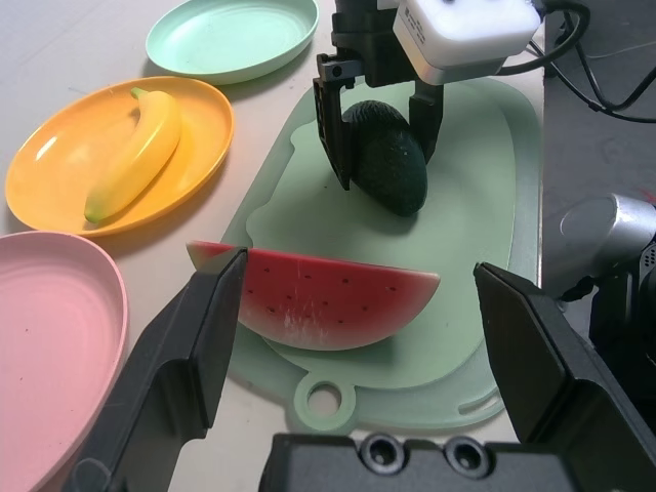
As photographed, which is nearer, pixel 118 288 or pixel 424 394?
pixel 424 394

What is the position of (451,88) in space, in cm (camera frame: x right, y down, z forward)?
(11.2, -14.4, 36.4)

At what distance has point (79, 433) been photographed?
22.0 centimetres

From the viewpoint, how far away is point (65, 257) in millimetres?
296

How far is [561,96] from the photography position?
1.386 metres

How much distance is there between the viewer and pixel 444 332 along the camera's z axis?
23.3cm

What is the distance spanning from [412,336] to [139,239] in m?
0.219

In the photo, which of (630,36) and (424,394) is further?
(630,36)

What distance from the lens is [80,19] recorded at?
539 millimetres

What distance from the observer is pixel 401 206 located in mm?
283

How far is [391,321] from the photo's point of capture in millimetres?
206

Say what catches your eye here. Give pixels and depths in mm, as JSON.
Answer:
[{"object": "watermelon", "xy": [334, 300], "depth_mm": 206}, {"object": "cutting mat", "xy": [483, 216], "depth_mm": 280}]

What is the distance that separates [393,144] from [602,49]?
1658mm

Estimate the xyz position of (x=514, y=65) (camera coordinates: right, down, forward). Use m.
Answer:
(0.174, -0.170, 0.374)

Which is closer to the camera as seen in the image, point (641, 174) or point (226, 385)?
point (226, 385)

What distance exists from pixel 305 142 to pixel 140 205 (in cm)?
14.7

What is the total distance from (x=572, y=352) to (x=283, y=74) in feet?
1.323

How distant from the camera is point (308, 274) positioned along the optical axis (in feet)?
0.658
